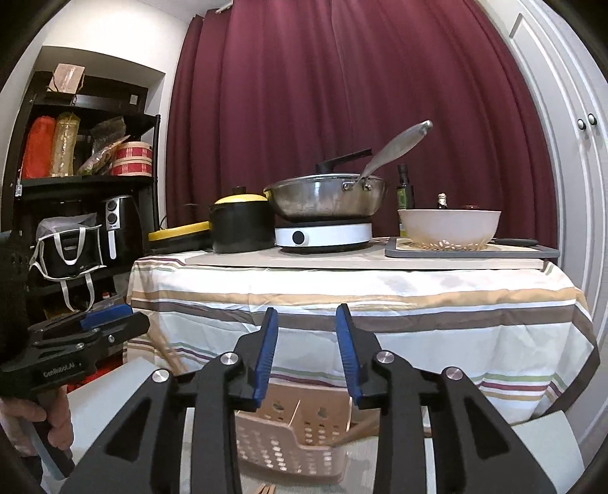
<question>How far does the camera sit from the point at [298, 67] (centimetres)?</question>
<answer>Maybe 79.6 centimetres.</answer>
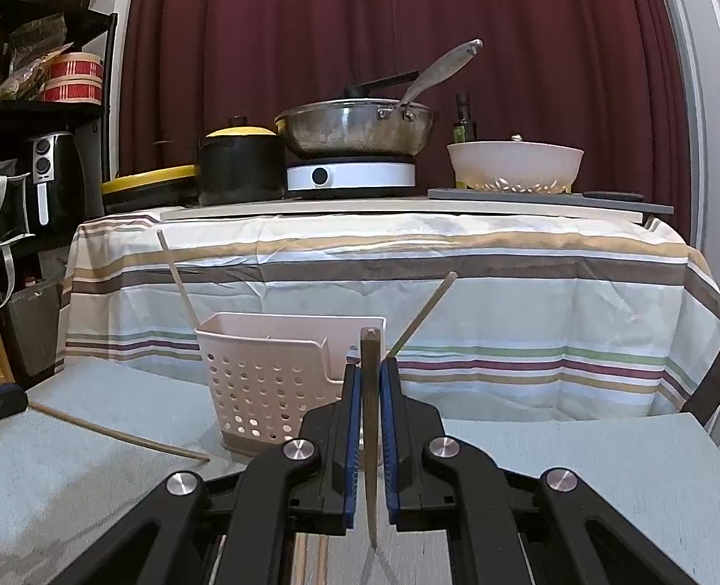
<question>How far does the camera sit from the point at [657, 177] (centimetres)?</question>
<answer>Maybe 65.1 centimetres.</answer>
